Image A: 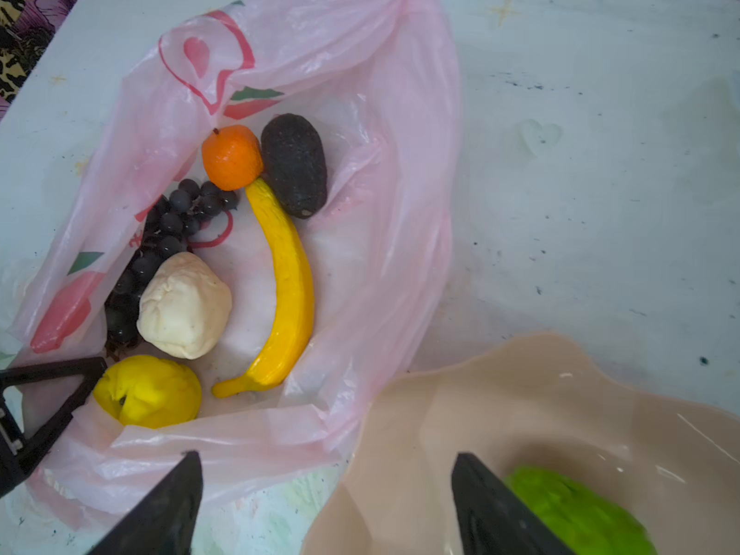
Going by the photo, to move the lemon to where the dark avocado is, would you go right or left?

right

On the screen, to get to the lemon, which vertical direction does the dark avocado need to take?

down

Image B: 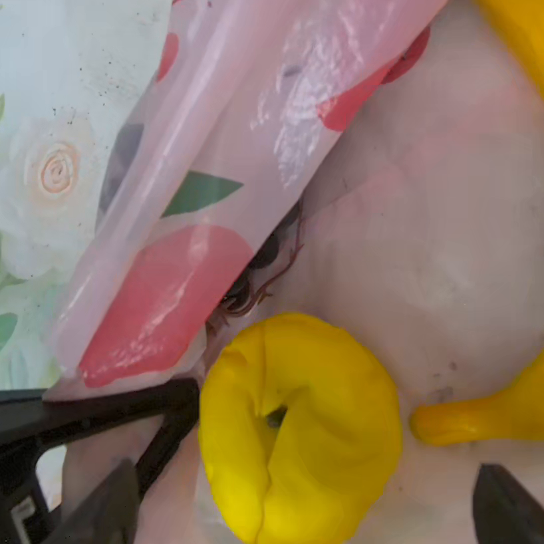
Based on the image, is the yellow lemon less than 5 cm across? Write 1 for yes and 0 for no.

0

